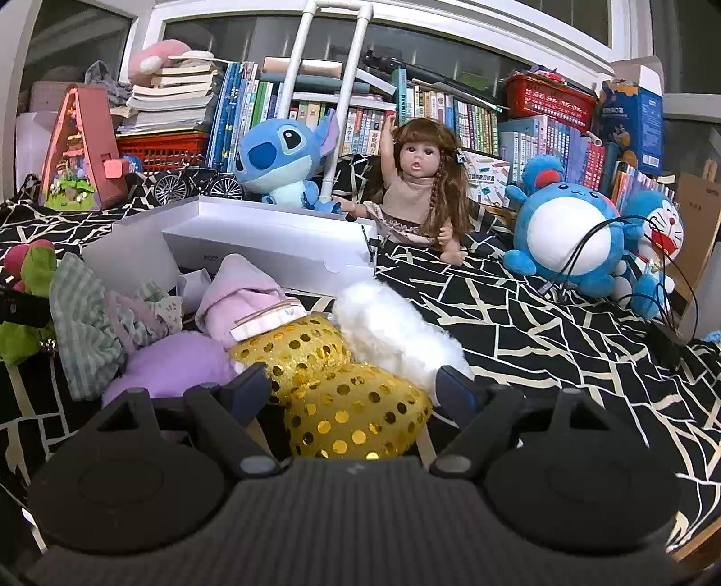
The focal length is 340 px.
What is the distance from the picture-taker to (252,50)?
76.0 centimetres

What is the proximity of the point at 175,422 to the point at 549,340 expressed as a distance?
345 mm

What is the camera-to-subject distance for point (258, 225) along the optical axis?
48.7cm

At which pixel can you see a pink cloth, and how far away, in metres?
[244,298], 0.204 metres

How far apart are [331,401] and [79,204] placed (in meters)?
0.63

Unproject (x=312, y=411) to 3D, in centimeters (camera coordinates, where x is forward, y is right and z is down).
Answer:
(14.5, -2.0, 5.6)

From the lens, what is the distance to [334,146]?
21.21 inches

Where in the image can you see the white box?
(271, 244)

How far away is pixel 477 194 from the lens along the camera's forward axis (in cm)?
62.8

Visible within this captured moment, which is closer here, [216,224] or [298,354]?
[298,354]

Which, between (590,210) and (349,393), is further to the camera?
(590,210)

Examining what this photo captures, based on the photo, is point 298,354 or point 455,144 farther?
point 455,144

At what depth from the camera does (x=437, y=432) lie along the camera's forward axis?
182 mm

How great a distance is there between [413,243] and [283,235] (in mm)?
215

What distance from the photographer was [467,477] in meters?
0.06

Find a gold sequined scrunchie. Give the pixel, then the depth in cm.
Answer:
[343, 388], 15.2 cm

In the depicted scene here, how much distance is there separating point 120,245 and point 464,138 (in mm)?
662

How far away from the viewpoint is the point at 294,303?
0.617 ft

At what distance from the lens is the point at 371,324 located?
0.18 meters

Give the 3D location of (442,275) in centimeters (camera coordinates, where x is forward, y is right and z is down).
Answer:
(43.8, 11.4, -1.7)
